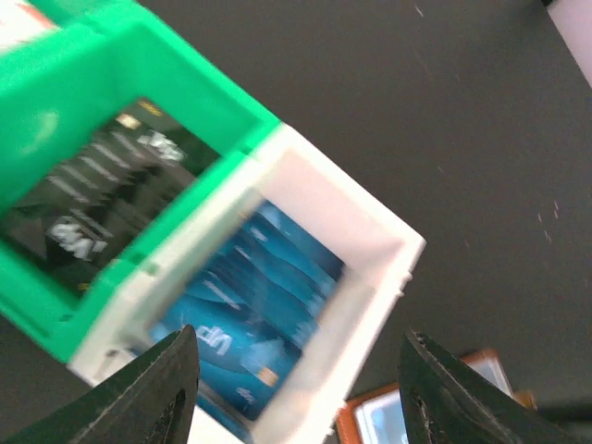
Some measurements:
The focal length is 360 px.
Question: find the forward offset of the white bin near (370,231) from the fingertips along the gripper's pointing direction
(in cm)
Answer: 15.0 cm

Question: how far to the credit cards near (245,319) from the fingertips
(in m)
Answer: 0.152 m

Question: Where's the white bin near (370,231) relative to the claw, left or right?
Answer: Right

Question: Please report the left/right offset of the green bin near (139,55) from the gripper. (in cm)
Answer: Left: 11.0 cm

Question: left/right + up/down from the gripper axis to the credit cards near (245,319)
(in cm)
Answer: Left: 3.6 cm; down: 9.0 cm

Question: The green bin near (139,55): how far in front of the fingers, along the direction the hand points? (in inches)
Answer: 7.7 in

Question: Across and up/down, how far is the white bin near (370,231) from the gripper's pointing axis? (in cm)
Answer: Right: 4.8 cm; down: 4.0 cm

